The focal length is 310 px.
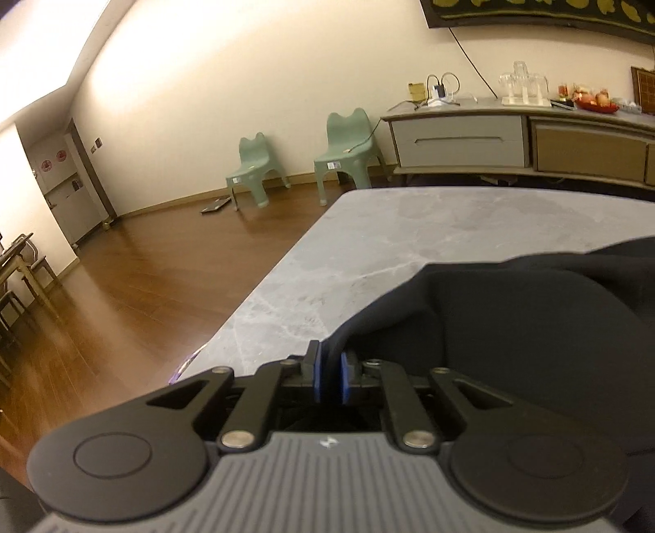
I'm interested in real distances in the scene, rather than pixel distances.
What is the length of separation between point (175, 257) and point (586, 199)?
2175 mm

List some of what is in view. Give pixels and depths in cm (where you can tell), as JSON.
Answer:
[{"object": "grey table", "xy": [409, 246], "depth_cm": 38.9}, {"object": "black garment", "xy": [532, 327]}]

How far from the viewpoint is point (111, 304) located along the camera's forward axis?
5.822ft

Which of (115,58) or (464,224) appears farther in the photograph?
(115,58)

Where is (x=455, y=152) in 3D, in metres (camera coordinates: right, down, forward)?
(0.569, -0.574, 1.218)

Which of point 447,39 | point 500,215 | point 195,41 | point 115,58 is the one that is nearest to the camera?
point 500,215

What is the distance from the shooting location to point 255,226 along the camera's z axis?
1.868 m

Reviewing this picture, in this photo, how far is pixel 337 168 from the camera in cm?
156.5

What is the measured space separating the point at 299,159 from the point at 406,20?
121.5 centimetres

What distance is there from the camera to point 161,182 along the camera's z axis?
3005 millimetres

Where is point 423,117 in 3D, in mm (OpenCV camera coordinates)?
(421, -720, 1184)

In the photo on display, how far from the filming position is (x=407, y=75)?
133.7cm

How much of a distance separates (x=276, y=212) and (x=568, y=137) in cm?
169.3

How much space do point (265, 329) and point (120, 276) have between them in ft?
7.907

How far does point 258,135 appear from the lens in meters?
2.017

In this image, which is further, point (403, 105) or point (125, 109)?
point (125, 109)

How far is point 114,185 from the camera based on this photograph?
11.935 ft

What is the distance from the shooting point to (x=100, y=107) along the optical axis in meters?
2.643
